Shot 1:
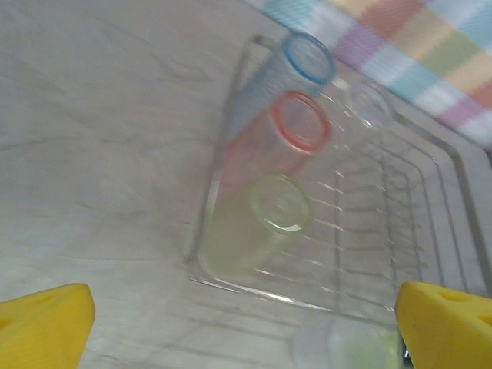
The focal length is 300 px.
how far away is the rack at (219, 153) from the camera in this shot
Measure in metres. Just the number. 0.413
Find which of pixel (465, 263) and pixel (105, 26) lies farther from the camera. pixel (465, 263)
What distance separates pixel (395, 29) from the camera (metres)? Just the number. 0.605
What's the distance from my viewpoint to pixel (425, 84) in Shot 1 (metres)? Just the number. 0.705
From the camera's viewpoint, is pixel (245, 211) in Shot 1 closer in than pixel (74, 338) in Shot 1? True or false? False
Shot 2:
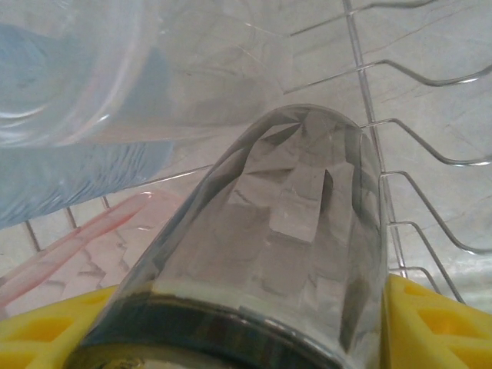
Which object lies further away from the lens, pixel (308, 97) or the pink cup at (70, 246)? pink cup at (70, 246)
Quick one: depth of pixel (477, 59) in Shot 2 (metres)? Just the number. 0.172
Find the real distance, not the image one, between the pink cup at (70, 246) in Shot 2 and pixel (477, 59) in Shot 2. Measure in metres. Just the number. 0.336
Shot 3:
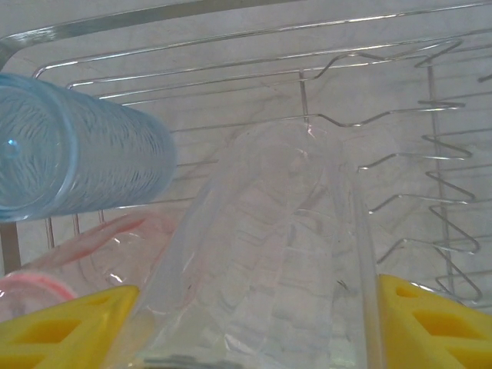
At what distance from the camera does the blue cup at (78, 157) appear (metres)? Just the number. 0.132
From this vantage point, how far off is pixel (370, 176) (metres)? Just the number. 0.283
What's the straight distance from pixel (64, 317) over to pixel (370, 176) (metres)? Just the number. 0.271
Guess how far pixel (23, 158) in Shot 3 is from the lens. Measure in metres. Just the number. 0.131
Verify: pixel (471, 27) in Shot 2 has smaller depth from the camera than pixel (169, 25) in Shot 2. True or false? True
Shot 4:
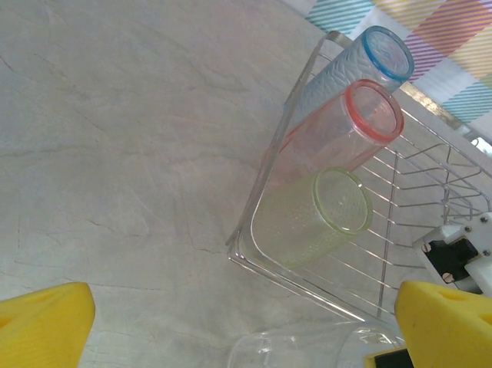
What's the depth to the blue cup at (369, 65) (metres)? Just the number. 0.285
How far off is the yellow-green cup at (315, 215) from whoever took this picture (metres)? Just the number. 0.223
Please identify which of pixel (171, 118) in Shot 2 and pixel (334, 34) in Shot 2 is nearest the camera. pixel (334, 34) in Shot 2
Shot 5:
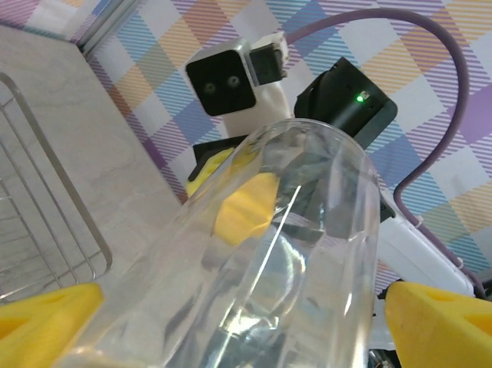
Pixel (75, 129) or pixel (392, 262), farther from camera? pixel (75, 129)
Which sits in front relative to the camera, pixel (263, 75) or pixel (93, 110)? pixel (263, 75)
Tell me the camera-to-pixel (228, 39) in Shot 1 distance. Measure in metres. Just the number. 0.520
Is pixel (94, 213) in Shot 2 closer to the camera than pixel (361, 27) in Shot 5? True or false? True
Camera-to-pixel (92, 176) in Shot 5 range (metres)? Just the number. 0.574
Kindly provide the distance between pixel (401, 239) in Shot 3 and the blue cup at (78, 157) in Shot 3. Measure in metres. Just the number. 0.276
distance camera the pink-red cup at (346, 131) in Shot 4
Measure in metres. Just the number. 0.248
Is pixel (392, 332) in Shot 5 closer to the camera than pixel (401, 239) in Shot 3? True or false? True
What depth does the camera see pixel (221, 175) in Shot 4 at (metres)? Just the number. 0.359
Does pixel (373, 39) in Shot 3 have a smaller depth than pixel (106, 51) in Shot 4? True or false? True
